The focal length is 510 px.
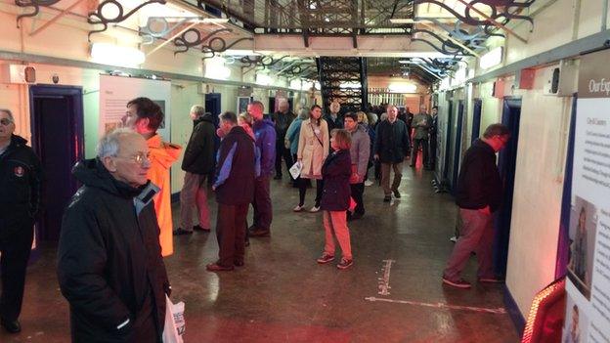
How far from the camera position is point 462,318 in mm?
4590

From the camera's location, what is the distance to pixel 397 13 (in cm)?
887

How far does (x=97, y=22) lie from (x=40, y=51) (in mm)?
856

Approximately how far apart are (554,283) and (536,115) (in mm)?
2258

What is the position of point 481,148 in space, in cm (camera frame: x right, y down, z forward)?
(174, -23, 508)

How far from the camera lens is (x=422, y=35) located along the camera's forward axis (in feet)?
27.7

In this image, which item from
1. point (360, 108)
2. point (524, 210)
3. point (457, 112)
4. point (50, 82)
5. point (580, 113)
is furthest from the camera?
point (360, 108)

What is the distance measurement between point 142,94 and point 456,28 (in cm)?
438

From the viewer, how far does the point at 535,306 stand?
89.4 inches

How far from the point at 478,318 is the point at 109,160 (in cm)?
358

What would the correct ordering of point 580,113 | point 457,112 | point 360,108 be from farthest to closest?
point 360,108 → point 457,112 → point 580,113

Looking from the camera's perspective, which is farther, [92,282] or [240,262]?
[240,262]

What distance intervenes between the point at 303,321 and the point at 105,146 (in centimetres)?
264

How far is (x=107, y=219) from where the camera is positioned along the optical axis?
2.28 m

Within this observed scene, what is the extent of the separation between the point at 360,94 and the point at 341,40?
4997mm

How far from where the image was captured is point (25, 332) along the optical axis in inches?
158

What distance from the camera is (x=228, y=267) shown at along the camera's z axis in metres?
5.61

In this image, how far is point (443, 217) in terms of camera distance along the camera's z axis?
8422 millimetres

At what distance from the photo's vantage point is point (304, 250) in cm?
645

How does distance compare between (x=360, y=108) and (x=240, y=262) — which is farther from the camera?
(x=360, y=108)

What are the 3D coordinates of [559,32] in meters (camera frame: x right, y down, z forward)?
(1.85, -1.01, 3.74)

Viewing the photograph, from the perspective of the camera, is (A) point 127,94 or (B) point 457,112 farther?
(B) point 457,112

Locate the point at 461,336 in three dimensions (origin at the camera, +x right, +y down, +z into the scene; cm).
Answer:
(129, 136, 423)
